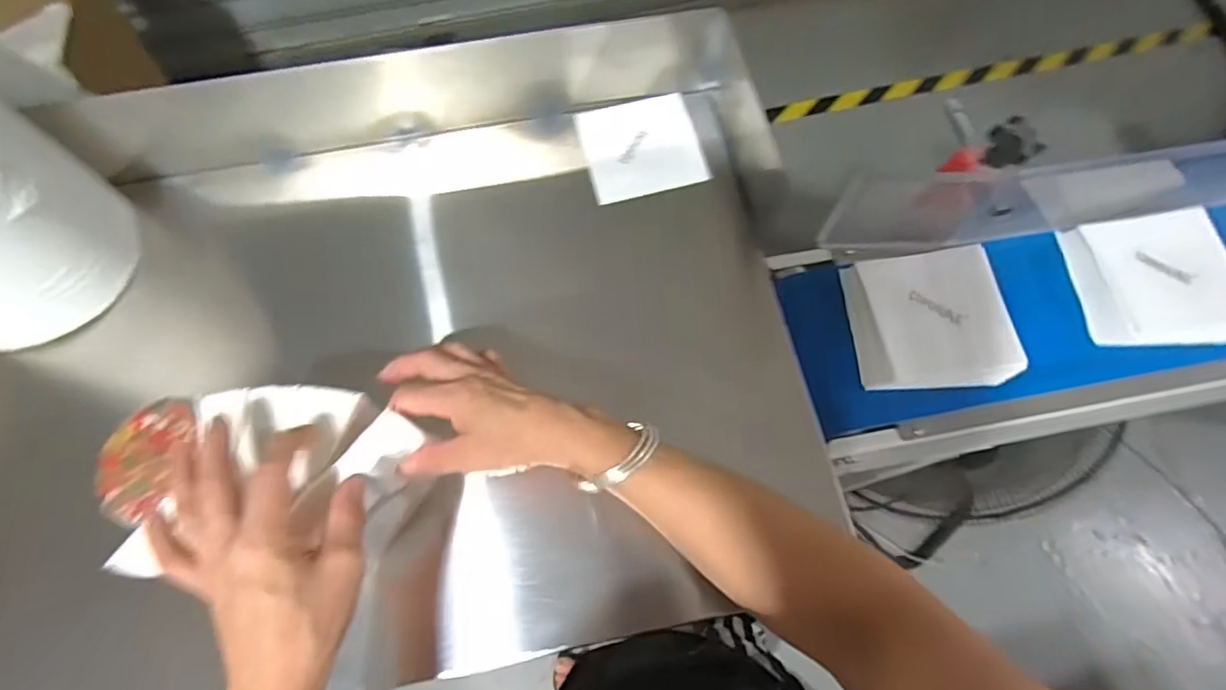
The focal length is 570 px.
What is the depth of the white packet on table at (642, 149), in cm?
58.9
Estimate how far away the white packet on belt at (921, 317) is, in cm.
50.0
